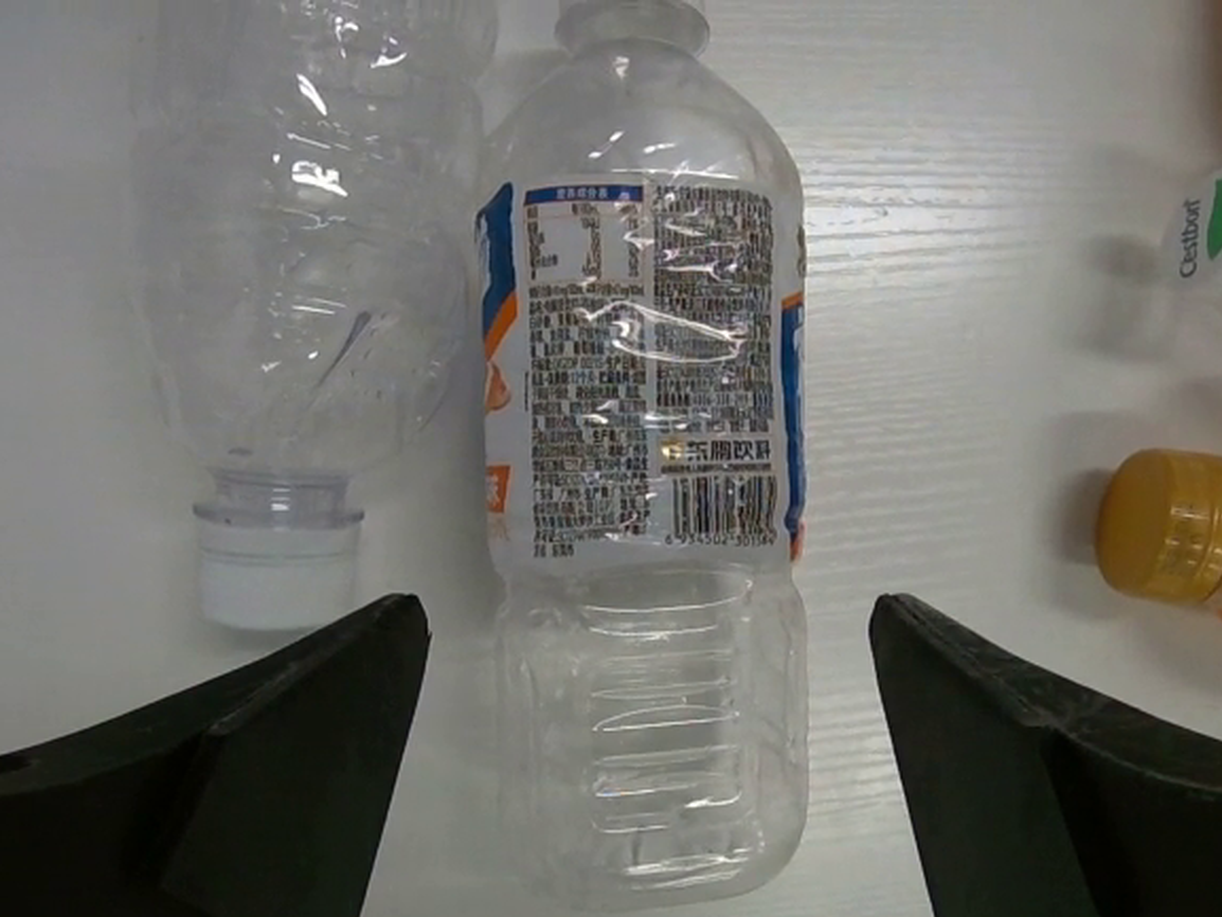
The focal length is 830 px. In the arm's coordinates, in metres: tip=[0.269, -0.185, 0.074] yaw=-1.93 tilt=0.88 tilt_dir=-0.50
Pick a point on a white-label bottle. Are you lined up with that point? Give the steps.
White-label bottle: at (640, 424)
Going straight down, the gripper lands at: (643, 608)
Offset right in the picture: about -0.001 m
Offset up in the picture: about 0.033 m
Picture right, in the arm's axes = (cos(yaw), sin(yaw)) = (cos(-1.93), sin(-1.93)) = (-0.352, -0.936)
Picture up, in the arm's axes = (-sin(yaw), cos(yaw)) = (0.936, -0.352)
Move = offset right * picture right + offset up * picture up = -0.001 * (-0.352, -0.936) + 0.033 * (0.936, -0.352) = (0.031, -0.011) m
Goal = tip + move = (0.269, -0.185) + (0.031, -0.011) = (0.300, -0.196) m
Distance to move = sqrt(0.031^2 + (-0.011)^2) = 0.033 m
Lined up (within 0.02 m)? 0.033 >= 0.02, so no
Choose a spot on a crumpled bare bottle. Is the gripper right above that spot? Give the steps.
Crumpled bare bottle: at (314, 255)
Going straight down, the gripper lands at: (643, 608)
Offset right in the picture: about -0.060 m
Offset up in the picture: about 0.065 m
Picture right, in the arm's axes = (cos(yaw), sin(yaw)) = (cos(-1.93), sin(-1.93)) = (-0.352, -0.936)
Picture up, in the arm's axes = (-sin(yaw), cos(yaw)) = (0.936, -0.352)
Move = offset right * picture right + offset up * picture up = -0.060 * (-0.352, -0.936) + 0.065 * (0.936, -0.352) = (0.082, 0.033) m
Goal = tip + move = (0.269, -0.185) + (0.082, 0.033) = (0.351, -0.152) m
Distance to move = sqrt(0.082^2 + 0.033^2) = 0.088 m
Lined up (within 0.02 m)? 0.088 >= 0.02, so no
